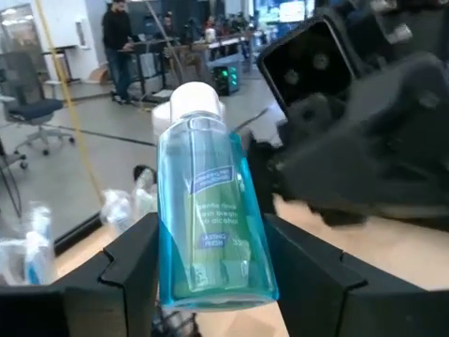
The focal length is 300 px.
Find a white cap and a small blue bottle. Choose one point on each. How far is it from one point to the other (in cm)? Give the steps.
White cap: pixel (195, 98), depth: about 12.8 cm
Small blue bottle: pixel (215, 270), depth: about 8.2 cm
Gap across the image: about 5.8 cm
Depth gap = 12.8 - 8.2 = 4.6 cm
Straight-line distance = sqrt(gap across the image^2 + depth gap^2) = sqrt(5.8^2 + 4.6^2) = 7.4 cm
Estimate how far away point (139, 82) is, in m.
4.69
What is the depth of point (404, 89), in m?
0.11
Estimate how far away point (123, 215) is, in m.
0.24
